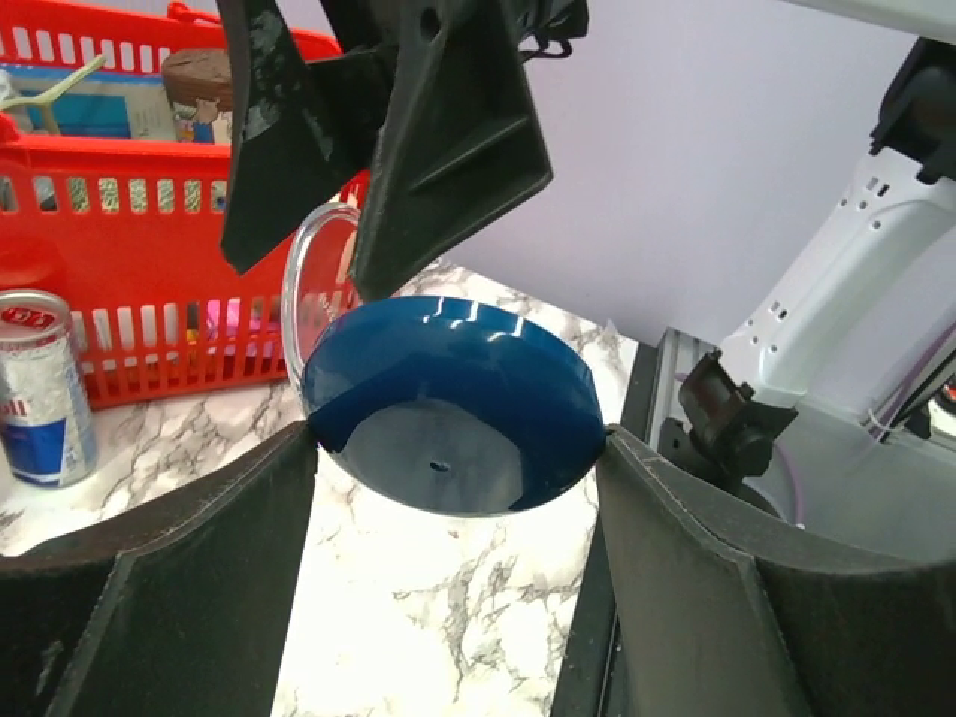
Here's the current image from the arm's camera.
Q: Between saying the red basket near x=124, y=247 is on the photo's right and saying it is on the photo's left, which is accurate, the second or the first?
A: The second
Q: Where should a robot be, right or left of the red basket near x=124, y=247, to pull it away from the side edge of the picture it's nearest?
A: Right
